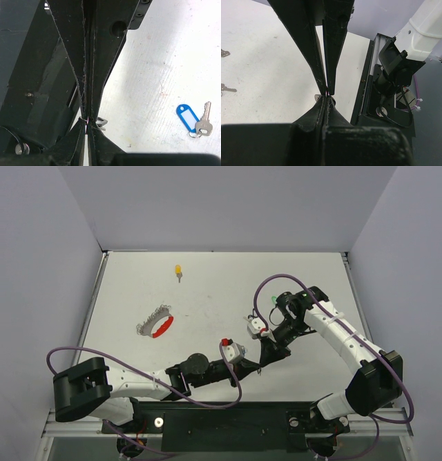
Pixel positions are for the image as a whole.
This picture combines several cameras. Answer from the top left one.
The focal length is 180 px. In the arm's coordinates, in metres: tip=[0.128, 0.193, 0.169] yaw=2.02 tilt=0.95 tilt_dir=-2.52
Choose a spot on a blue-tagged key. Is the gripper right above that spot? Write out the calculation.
Blue-tagged key: at (192, 118)
Going straight down, the gripper lands at: (110, 120)
Gap right in the picture ≈ 0.129 m
Gap up in the picture ≈ 0.005 m
Picture right, in the arm's axes = (cos(yaw), sin(yaw)) = (cos(2.02), sin(2.02)) = (-0.434, 0.901)
Picture up, in the arm's axes = (-sin(yaw), cos(yaw)) = (-0.901, -0.434)
Move = gap right × picture right + gap up × picture up = 0.129 × (-0.434, 0.901) + 0.005 × (-0.901, -0.434) = (-0.060, 0.114) m
New position = tip + move = (0.128, 0.193) + (-0.060, 0.114) = (0.068, 0.307) m
Length of the move = √((-0.060)² + 0.114²) = 0.129 m
Lined up (within 0.02 m)? 0.129 ≥ 0.02, so no
